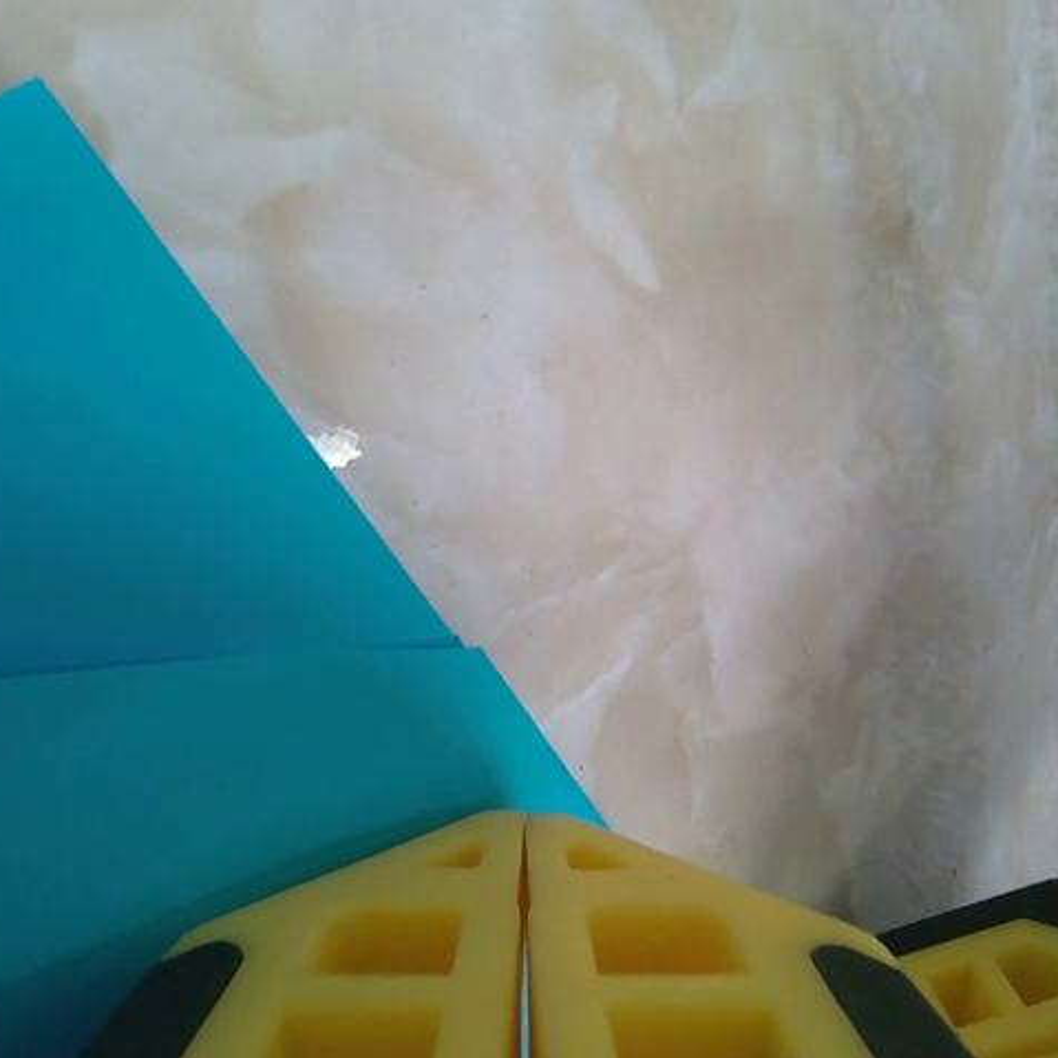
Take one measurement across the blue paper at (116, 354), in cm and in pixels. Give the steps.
True span ≈ 3.9 cm
Opposite edges: (102, 164), (139, 659)
Span in pixels = √((139 - 102)² + (659 - 164)²) = 496 px
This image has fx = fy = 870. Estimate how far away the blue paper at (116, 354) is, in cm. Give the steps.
Distance = focal length × true span / span in pixels = 870 × 3.9 / 496 = 6.8 cm
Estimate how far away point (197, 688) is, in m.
0.072
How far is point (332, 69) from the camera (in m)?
0.082
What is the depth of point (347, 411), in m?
0.084
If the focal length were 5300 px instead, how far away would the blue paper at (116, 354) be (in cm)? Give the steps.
Distance = focal length × true span / span in pixels = 5300 × 3.9 / 496 = 41.7 cm
